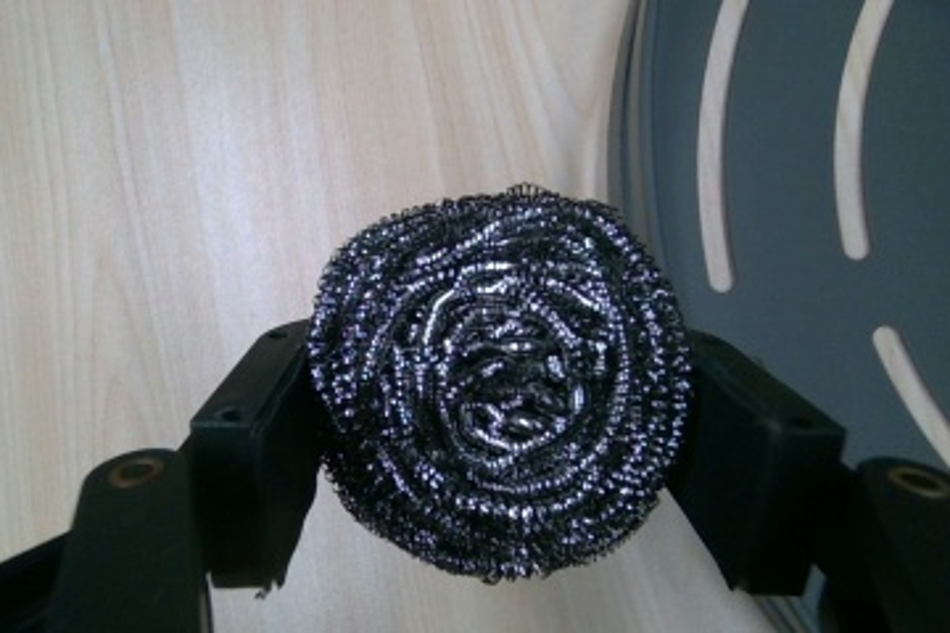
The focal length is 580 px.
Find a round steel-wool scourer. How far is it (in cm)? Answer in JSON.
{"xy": [502, 354], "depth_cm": 6.4}
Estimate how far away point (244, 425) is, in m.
0.062
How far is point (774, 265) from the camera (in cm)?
17.3
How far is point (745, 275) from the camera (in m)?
0.174
